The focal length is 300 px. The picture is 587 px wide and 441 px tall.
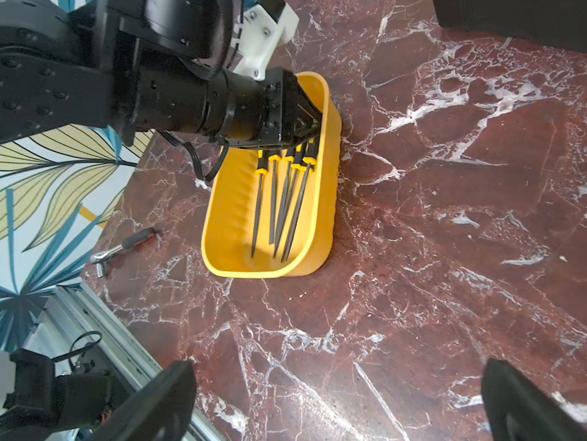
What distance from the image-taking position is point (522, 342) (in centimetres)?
23.4

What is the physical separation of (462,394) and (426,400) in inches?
1.25

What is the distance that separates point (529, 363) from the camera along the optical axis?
228mm

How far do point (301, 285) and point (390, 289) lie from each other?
4.37 inches

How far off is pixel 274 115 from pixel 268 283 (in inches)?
8.02

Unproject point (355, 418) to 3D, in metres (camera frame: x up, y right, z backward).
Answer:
(-0.178, 0.062, -0.297)

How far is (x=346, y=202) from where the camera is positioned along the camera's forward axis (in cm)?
37.1

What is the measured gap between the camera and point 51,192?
0.665 metres

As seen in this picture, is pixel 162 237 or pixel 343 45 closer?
pixel 343 45

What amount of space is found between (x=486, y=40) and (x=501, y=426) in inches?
15.29

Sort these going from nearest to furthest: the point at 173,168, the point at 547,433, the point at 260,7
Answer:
the point at 547,433 < the point at 260,7 < the point at 173,168

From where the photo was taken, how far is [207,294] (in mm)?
462

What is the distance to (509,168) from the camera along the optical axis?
0.895 ft

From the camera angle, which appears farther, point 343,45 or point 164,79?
point 343,45

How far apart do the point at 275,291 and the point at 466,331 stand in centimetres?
22.3

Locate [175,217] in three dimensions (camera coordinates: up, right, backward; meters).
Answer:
(0.006, -0.199, -0.562)

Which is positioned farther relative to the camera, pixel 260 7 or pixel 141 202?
pixel 141 202

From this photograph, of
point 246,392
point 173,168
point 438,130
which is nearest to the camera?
point 438,130

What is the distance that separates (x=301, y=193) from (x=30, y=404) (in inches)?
14.78

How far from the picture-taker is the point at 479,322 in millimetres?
256

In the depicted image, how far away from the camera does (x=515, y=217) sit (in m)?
0.259

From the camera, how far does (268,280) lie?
1.331 ft

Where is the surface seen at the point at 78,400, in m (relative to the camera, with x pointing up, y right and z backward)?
(-0.218, -0.277, -0.457)
